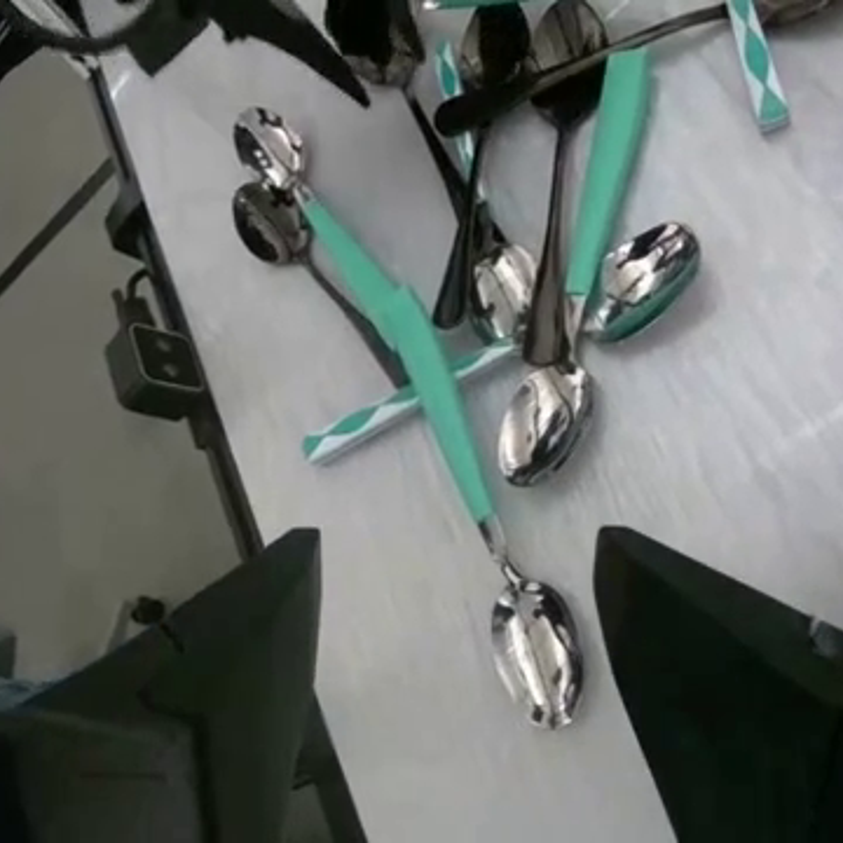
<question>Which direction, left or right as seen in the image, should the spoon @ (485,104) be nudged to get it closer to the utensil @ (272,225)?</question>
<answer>Left.</answer>
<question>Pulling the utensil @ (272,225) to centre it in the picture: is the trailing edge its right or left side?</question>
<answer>Left.</answer>
